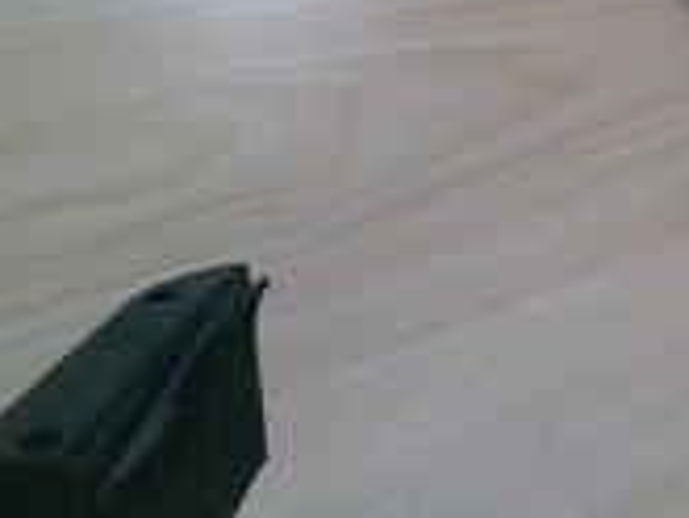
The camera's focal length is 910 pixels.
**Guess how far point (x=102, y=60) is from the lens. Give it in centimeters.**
Maybe 20.7 centimeters.

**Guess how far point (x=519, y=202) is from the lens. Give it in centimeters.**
Maybe 19.5 centimeters.

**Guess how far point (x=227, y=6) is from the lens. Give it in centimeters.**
Maybe 22.2 centimeters.

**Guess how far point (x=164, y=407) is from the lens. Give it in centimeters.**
Maybe 7.8 centimeters.

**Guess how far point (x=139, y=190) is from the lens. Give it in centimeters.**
Maybe 18.6 centimeters.

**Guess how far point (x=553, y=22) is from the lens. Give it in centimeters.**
Maybe 23.5 centimeters.

